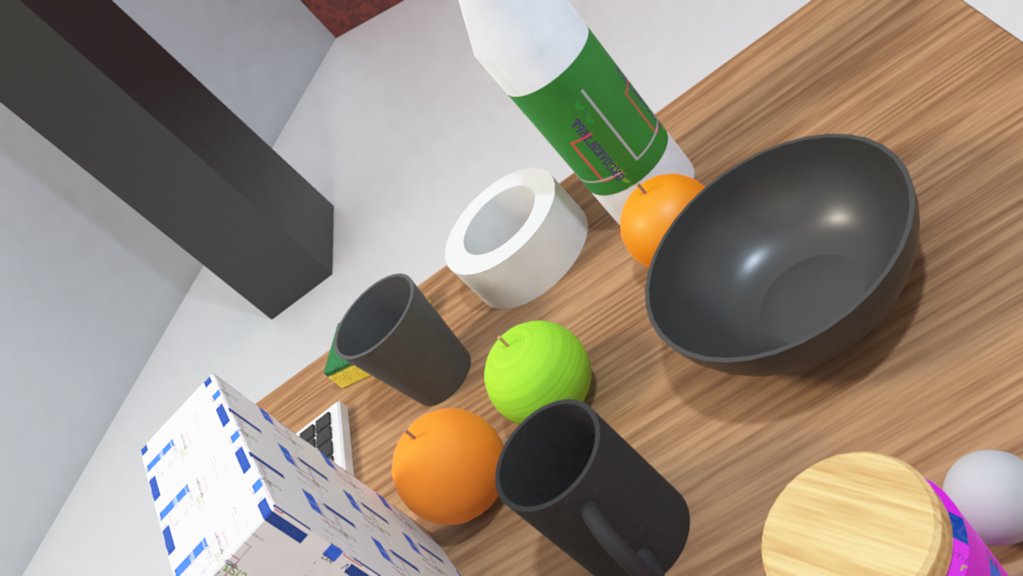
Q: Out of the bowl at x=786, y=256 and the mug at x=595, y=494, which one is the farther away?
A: bowl
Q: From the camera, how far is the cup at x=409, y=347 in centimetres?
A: 76.5
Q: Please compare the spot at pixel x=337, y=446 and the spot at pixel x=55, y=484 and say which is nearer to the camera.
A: spot at pixel x=337, y=446
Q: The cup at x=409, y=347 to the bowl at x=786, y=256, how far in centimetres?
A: 28.8
